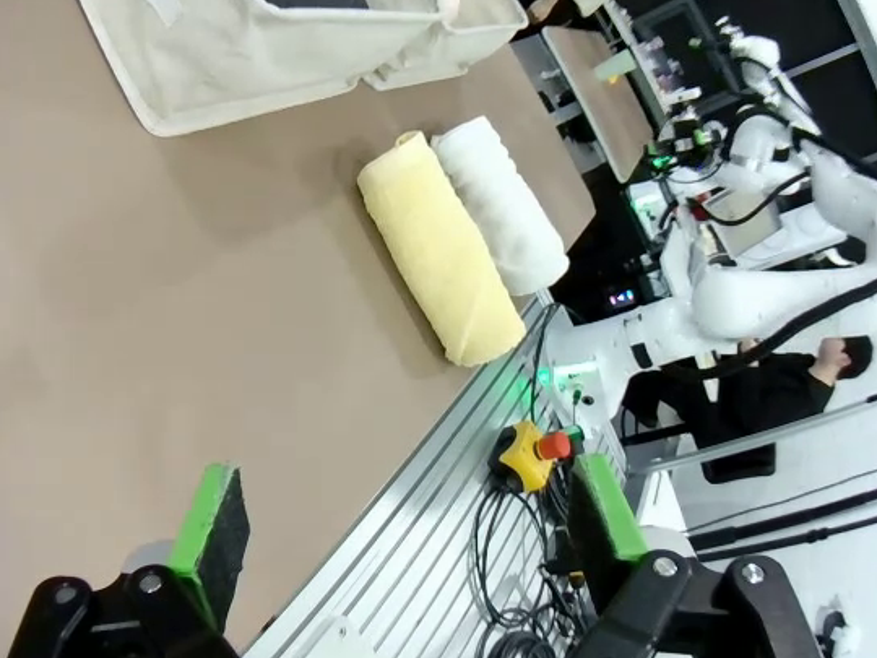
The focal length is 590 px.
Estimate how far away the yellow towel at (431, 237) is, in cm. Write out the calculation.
Physical span ≈ 20.9 cm
Edges: (385, 153), (497, 356)
Span in pixels = √((497 − 385)² + (356 − 153)²) = 232 px
Distance = focal length × physical span / span in pixels = 590 × 20.9 / 232 = 53.2 cm
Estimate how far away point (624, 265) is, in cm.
202.7
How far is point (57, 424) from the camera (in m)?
0.279
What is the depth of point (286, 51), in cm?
37.2
